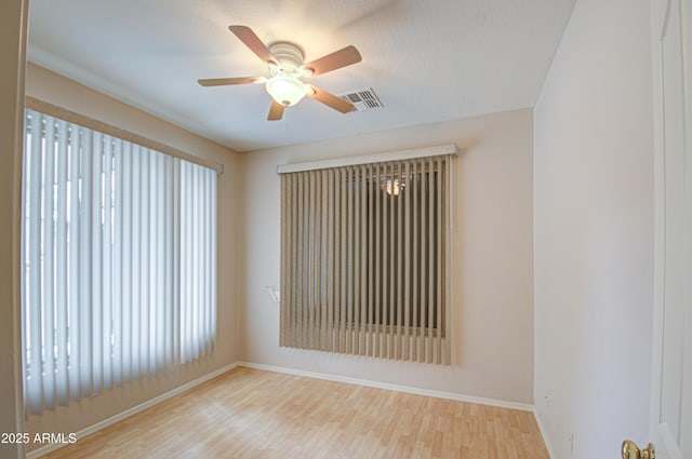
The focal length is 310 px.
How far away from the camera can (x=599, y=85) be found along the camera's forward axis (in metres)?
1.30

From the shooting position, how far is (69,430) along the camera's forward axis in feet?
7.43

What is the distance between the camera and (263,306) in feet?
12.6

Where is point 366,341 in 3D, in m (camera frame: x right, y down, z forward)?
(0.21, 1.18, 3.25)

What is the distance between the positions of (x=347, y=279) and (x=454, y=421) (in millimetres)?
1593

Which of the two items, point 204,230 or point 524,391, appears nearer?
point 524,391

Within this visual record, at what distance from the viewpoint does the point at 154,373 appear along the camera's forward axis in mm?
2854

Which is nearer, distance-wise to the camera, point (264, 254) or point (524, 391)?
point (524, 391)

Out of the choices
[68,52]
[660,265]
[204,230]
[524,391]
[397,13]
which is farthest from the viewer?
[204,230]

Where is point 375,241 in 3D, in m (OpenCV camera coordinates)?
(0.31, 0.13, 3.27)

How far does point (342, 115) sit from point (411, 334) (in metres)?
2.24

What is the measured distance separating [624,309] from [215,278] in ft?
11.6

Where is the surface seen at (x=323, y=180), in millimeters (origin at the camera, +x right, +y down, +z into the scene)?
(-251, -550, 3496)

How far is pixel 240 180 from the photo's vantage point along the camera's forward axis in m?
4.03

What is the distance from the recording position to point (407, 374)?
3.14m

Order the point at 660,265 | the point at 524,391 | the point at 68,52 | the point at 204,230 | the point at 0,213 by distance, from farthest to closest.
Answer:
1. the point at 204,230
2. the point at 524,391
3. the point at 68,52
4. the point at 660,265
5. the point at 0,213

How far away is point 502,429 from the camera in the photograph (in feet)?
7.99

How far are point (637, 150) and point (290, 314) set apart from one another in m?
3.30

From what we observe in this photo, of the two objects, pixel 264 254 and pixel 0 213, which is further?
pixel 264 254

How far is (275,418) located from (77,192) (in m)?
2.36

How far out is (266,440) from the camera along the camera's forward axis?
7.60ft

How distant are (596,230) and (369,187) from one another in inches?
86.5

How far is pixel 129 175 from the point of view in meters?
2.67
